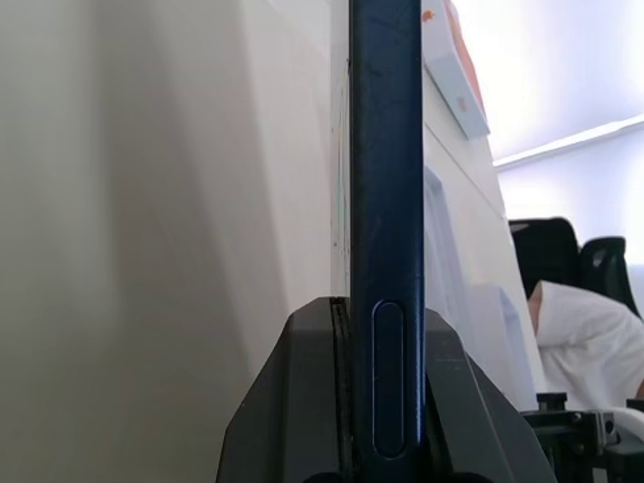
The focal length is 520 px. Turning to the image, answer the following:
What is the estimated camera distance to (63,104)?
0.11 meters

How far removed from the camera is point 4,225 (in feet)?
0.29

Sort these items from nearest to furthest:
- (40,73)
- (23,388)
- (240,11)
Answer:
(23,388) < (40,73) < (240,11)

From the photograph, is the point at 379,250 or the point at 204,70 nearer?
the point at 379,250

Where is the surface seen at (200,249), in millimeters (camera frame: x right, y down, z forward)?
(-31, 2, 133)

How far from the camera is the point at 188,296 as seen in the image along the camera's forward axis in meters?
0.12

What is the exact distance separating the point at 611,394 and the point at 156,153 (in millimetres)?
1108

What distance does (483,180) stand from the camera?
656mm

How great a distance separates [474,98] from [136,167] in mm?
491

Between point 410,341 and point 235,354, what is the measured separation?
8.1 cm

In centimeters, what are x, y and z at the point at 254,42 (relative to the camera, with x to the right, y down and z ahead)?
(-2.5, -7.2, 19.3)

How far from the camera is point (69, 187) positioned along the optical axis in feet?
0.34

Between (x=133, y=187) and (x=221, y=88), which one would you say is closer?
(x=133, y=187)

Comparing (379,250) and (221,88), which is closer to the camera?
(379,250)

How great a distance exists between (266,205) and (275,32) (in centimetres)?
8.5

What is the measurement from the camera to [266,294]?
0.15 m

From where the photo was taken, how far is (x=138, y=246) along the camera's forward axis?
0.376 feet

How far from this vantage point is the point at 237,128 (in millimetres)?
166

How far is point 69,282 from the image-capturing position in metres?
0.10

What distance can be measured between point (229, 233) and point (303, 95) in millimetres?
95

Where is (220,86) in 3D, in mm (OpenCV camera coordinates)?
(-32, -48, 165)

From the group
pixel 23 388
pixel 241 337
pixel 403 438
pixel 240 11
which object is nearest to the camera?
pixel 403 438

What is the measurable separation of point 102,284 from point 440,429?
73 mm
